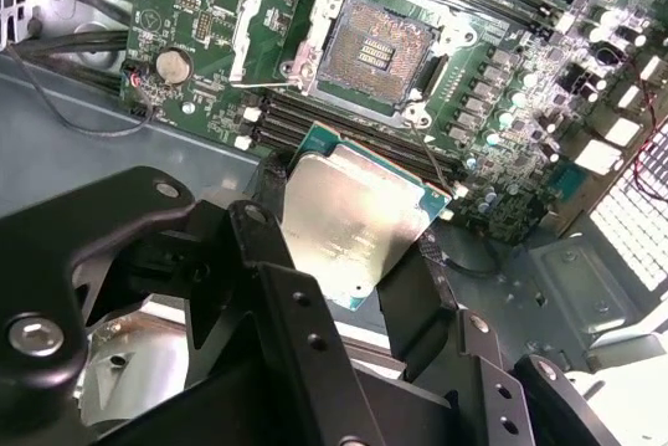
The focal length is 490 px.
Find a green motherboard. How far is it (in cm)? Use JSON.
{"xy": [468, 57], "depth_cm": 29.6}
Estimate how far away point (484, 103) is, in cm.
31.1
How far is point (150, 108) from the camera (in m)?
0.313
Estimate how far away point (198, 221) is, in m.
0.113
